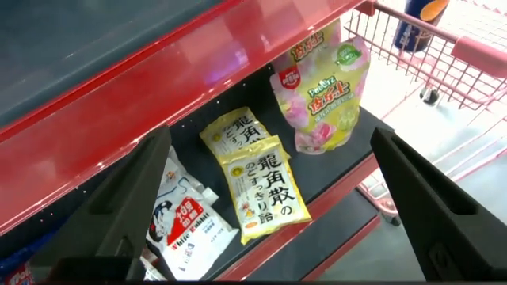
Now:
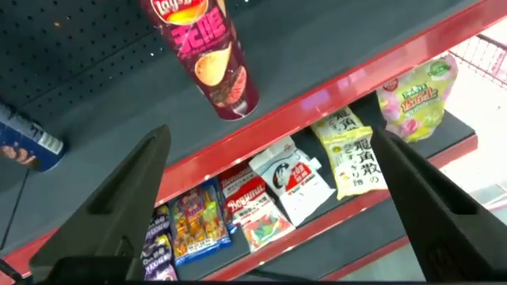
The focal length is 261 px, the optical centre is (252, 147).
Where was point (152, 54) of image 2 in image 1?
out of view
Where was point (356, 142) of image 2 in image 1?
[261, 159]
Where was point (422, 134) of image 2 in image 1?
[338, 141]
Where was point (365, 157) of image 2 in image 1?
[273, 180]
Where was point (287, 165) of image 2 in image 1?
[169, 204]
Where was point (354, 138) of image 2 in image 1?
[259, 154]
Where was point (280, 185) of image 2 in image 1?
[159, 237]
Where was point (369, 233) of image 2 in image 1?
[297, 255]
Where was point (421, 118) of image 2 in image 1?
[334, 121]
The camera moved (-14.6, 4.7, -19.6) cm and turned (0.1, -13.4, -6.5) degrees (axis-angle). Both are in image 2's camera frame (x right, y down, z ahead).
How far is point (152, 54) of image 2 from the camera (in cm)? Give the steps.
In image 1: out of view, so can't triangulate
Depth by eye ≈ 53.5 cm
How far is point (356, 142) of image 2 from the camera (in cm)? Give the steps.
In image 1: (261, 159)
Lens distortion: small
With the camera's turn undone = (261, 159) rotated by (-0.1, 13.4, 6.5) degrees = (322, 164)
Parallax in x = 322 − 356 = -34 px
Pixels from centre = 322 − 252 = 70 px
Depth = (focal length × move right − pixels from centre × move ahead) ÷ parallax = (261 × (-14.6) − 70 × (-19.6)) ÷ (-34) = (-3810.6 − (-1372)) ÷ (-34) = -2438.6 ÷ (-34) = 71.7 cm
